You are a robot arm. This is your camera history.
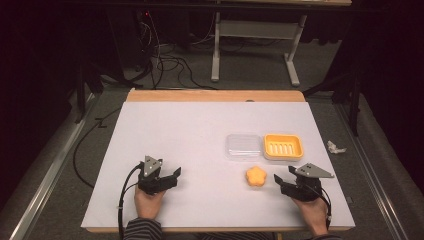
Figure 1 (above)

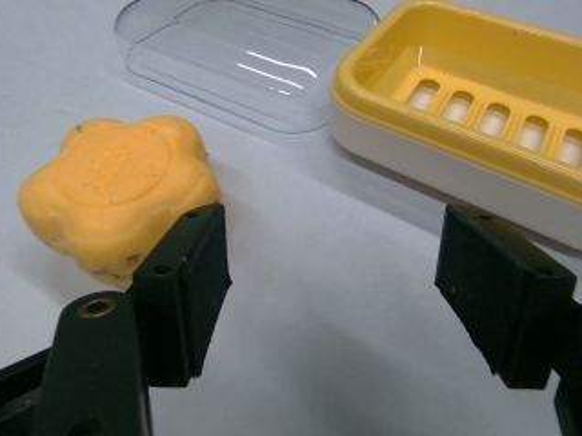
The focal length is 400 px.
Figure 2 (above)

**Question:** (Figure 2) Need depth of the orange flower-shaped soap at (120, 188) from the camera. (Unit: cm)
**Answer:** 12.5 cm

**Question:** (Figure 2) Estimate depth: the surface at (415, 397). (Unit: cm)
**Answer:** 11.9 cm

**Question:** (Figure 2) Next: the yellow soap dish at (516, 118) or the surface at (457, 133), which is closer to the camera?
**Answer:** the surface at (457, 133)

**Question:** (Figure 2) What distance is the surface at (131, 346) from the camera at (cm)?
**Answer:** 5.7 cm

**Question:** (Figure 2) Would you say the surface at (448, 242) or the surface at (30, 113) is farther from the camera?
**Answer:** the surface at (30, 113)

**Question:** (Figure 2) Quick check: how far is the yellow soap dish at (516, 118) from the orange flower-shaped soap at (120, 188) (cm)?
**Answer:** 17.1 cm

